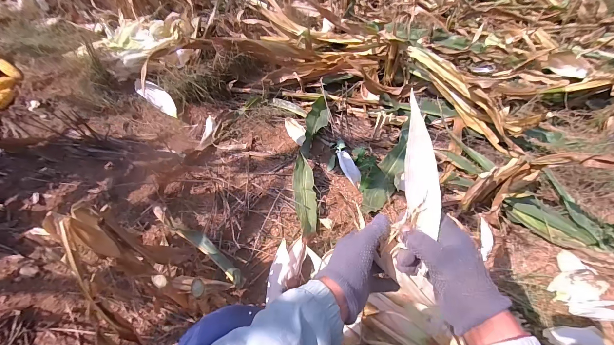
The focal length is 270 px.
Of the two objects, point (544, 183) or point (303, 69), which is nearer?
point (544, 183)

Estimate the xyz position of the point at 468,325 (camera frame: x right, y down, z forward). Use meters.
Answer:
(0.152, 0.144, 0.255)

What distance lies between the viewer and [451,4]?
209.5 centimetres

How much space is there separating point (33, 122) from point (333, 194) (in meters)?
1.181

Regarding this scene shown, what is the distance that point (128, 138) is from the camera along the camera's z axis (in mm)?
1062

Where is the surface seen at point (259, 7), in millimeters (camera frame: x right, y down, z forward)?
(-280, -971, 1598)

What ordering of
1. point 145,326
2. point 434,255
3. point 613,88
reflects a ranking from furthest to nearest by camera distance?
point 613,88 → point 145,326 → point 434,255

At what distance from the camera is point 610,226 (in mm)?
904

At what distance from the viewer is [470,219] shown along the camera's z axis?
935 mm

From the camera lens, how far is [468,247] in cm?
27.7

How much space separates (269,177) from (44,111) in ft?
3.292

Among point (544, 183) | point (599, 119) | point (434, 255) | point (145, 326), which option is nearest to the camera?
point (434, 255)

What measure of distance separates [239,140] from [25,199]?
701 mm

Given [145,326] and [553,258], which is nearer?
[145,326]

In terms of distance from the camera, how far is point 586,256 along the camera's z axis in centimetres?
85.8

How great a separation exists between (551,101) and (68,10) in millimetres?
2645

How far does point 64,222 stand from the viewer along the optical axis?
39.7 centimetres

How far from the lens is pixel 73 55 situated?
1254 mm

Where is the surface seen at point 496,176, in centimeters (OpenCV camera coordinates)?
(58.7, 1.1, 84.1)

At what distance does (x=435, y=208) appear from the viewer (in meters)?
0.318

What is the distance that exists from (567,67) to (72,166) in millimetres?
2095

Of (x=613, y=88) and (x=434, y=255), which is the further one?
(x=613, y=88)

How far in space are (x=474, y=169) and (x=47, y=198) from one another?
145.9cm
